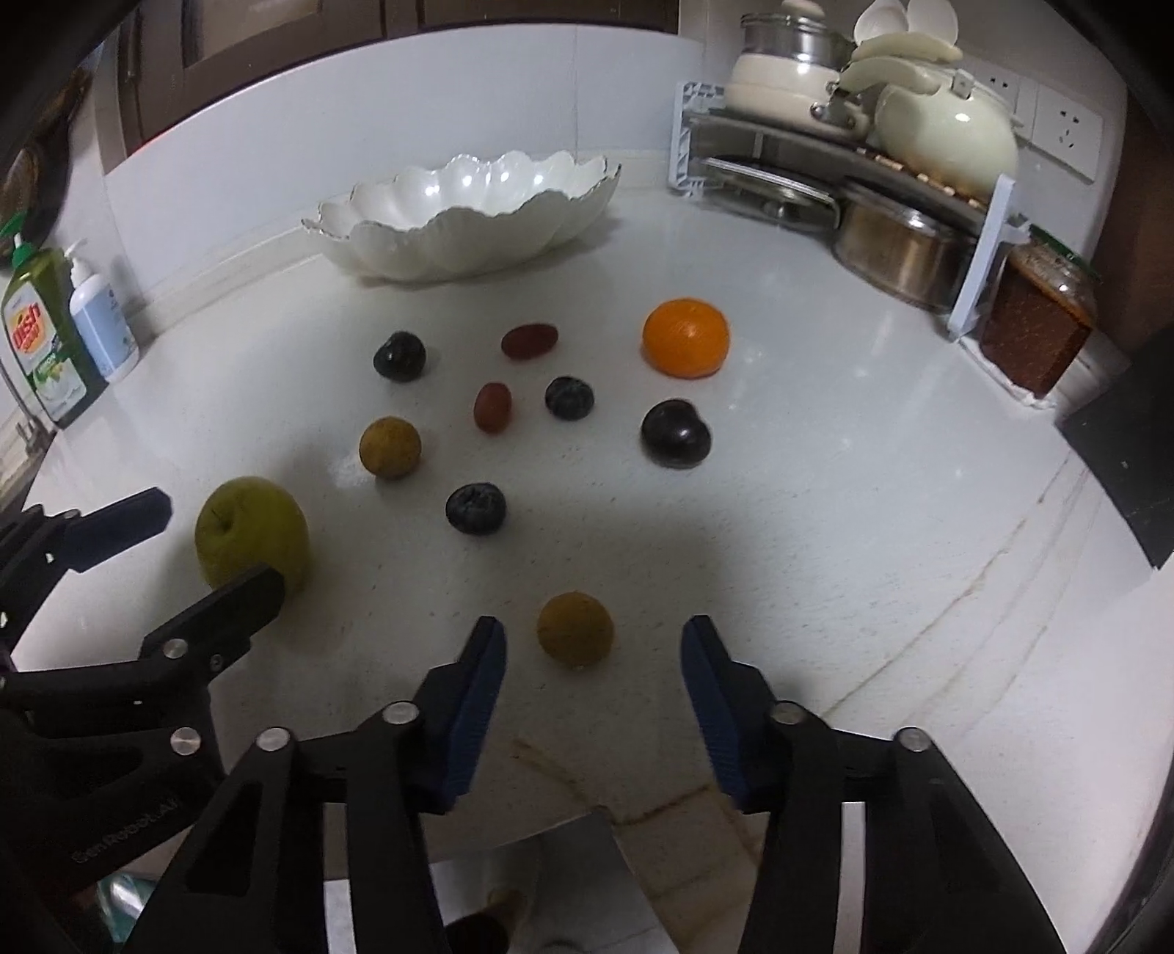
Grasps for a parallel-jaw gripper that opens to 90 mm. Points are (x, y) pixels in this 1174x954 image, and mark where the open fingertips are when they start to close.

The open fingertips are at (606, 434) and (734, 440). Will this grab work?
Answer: Yes

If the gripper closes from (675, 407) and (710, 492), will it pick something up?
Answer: Yes

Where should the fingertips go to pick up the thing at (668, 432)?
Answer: [[615, 436], [730, 459]]

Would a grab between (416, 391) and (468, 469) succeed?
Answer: No

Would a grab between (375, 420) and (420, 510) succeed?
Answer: Yes

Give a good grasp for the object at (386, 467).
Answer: [[375, 520], [409, 412]]

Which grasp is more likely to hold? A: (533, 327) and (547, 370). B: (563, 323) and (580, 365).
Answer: A

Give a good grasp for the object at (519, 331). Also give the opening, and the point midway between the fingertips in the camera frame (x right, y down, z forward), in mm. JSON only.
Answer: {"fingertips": [[462, 360], [596, 335]], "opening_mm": 78, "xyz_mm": [-36, -89, 241]}

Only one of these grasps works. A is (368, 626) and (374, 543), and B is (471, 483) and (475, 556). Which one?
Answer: B

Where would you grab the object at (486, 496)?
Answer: [[424, 534], [533, 499]]

